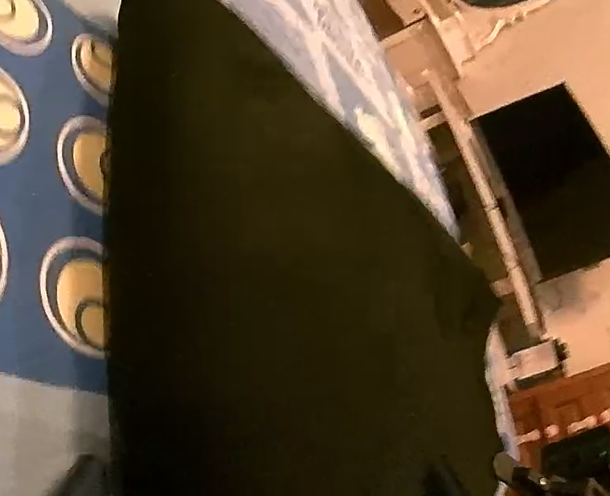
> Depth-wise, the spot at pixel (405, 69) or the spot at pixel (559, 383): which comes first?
The spot at pixel (559, 383)
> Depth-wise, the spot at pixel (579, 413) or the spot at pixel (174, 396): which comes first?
The spot at pixel (174, 396)
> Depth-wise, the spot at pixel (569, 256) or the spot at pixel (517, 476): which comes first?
The spot at pixel (517, 476)
